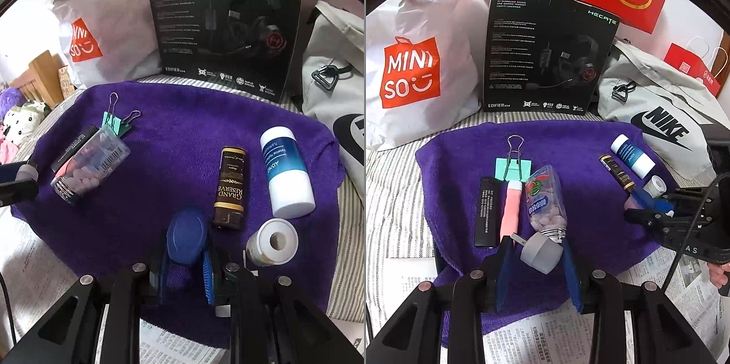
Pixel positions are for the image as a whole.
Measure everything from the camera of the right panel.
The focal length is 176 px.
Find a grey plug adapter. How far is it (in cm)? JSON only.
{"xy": [541, 252], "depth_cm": 9.9}
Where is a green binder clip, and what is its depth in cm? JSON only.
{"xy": [513, 168], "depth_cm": 19.7}
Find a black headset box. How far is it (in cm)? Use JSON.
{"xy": [545, 52], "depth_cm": 20.8}
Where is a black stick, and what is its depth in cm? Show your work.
Location: (485, 211)
Opposite edges: (476, 211), (502, 214)
Size in pixels = sqrt((502 - 476)^2 + (214 - 211)^2) = 26 px
Actual size ≈ 2.5 cm
Distance from the camera = focal length * actual size / size in pixels = 176 * 2.5 / 26 = 16.9 cm
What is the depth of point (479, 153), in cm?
21.0
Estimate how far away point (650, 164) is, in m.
0.22
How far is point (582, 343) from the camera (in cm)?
12.0
